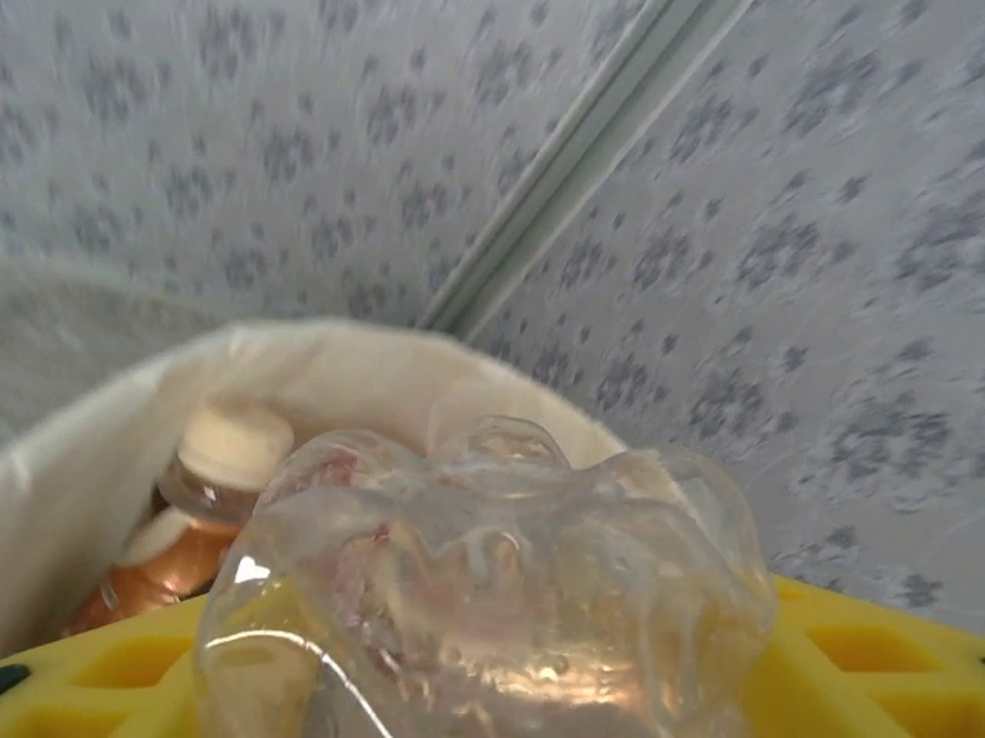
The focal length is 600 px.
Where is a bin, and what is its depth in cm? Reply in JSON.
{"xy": [93, 446], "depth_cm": 15.0}
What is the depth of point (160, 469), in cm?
18.6
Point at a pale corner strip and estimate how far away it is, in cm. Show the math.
Pixel: (602, 154)
Endpoints: (551, 136), (604, 180)
Size in pixels = √((604 - 551)² + (180 - 136)²) = 69 px
Actual size ≈ 5.6 cm
Depth = focal length · actual size / size in pixels = 600 · 5.6 / 69 = 48.7 cm
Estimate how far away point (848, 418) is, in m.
0.27
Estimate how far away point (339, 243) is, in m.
0.54
